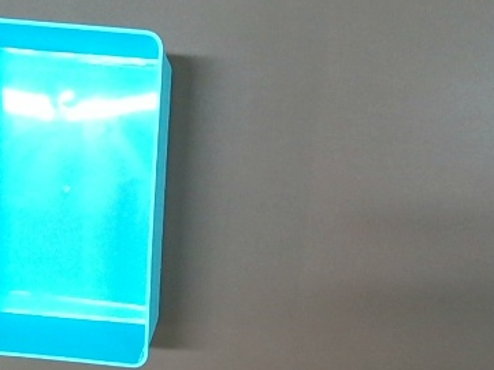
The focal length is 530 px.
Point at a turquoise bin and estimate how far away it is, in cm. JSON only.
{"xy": [36, 122], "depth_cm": 58.4}
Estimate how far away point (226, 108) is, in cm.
58.4
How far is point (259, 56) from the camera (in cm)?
57.4
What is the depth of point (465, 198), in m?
0.60
